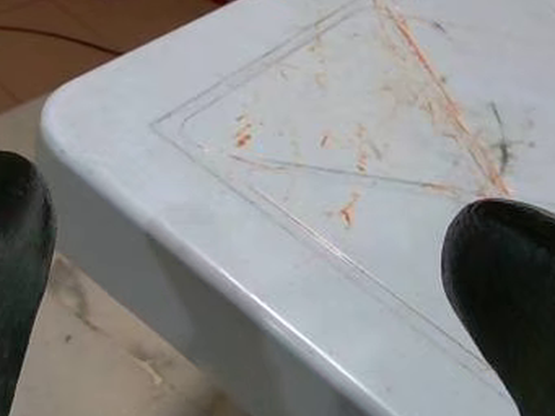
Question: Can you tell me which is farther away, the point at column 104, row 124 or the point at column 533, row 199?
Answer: The point at column 533, row 199.

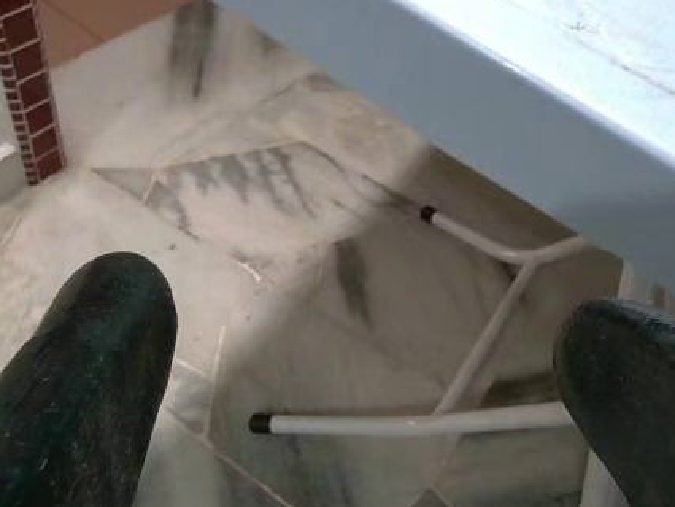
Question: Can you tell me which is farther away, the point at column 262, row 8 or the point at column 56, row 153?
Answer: The point at column 56, row 153.

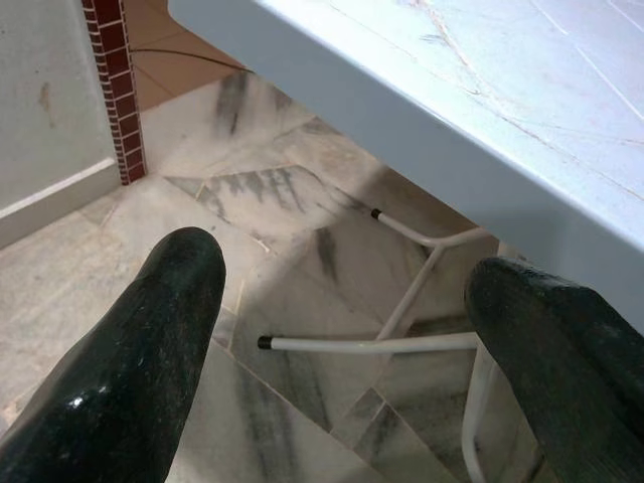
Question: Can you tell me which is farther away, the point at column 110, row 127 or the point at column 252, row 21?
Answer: The point at column 110, row 127.

